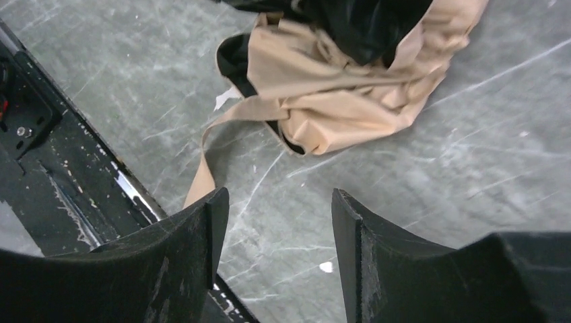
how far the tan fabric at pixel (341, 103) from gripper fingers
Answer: about 10.0 centimetres
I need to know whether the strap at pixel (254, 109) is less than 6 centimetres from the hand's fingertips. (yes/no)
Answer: no
